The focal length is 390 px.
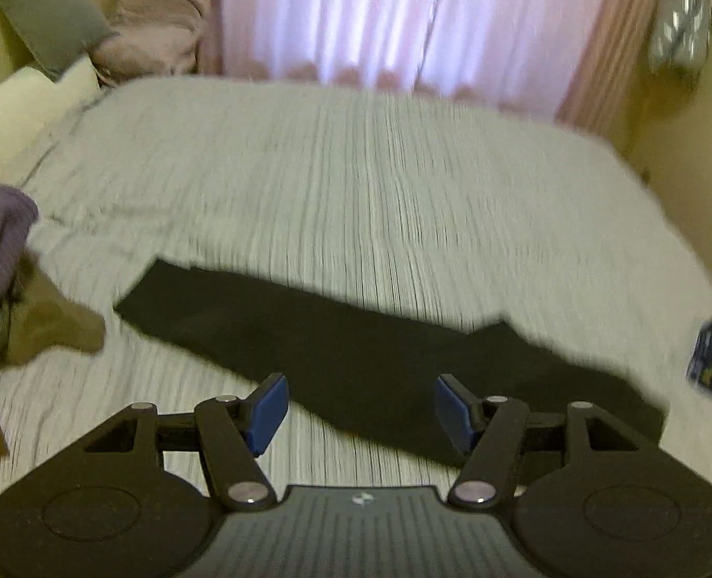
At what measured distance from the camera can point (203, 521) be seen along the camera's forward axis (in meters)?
0.052

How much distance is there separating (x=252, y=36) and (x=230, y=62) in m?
0.154

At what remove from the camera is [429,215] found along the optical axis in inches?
28.42

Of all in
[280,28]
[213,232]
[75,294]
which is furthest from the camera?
[280,28]

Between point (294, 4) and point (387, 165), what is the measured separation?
101.2 centimetres

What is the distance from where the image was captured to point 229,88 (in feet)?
3.288

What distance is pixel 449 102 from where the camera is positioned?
1148 millimetres

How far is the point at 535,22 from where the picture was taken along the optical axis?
1213mm

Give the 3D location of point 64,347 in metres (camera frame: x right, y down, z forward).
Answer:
(-0.395, 0.077, 0.410)

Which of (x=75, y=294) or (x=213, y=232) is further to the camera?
(x=213, y=232)

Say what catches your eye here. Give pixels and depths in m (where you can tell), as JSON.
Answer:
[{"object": "striped grey bedspread", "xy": [370, 174], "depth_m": 0.785}, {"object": "grey cushion", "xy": [48, 24]}, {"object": "black garment", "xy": [370, 351], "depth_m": 0.512}, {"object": "pink blanket", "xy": [157, 24], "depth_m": 1.101}]

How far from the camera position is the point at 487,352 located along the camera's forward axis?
53.6 centimetres

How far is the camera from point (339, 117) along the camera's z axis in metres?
0.948

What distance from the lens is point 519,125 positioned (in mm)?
1130

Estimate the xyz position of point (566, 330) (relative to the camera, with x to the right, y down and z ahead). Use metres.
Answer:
(0.355, 0.071, 0.583)

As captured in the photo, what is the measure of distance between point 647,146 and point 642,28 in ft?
2.360

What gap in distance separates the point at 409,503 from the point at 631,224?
1.119 meters
